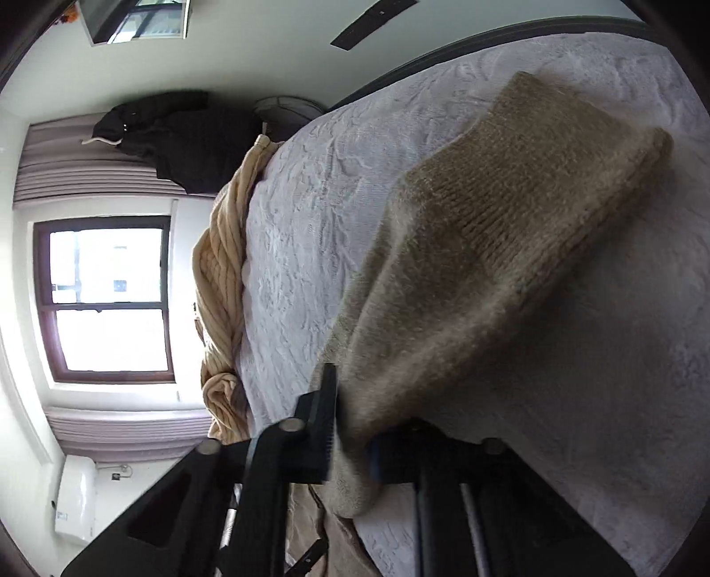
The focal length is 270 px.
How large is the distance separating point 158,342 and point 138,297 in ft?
1.378

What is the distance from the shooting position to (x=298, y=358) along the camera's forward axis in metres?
0.282

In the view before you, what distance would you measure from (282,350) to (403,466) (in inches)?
10.95

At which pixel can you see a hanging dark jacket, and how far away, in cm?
[177,137], 99.2 cm

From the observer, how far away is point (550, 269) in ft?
0.214

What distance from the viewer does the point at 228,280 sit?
547mm

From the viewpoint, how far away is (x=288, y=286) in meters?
0.287

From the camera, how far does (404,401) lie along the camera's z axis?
0.084 m

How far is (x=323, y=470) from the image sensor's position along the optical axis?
0.065m

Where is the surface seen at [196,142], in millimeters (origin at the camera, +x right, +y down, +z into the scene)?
(-784, -822, 1062)

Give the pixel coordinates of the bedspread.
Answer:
[310,213]

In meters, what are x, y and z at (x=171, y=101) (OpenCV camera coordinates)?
(-0.895, -1.013, 0.863)

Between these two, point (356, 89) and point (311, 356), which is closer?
point (311, 356)

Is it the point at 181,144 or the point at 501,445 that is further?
the point at 181,144

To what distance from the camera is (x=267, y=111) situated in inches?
46.59

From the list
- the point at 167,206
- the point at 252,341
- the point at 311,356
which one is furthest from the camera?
the point at 167,206

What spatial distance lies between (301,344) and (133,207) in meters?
2.020

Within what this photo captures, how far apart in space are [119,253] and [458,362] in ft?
7.607

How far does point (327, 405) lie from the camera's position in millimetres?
88

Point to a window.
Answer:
(108,302)

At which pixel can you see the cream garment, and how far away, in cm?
(221, 302), 58.6 cm
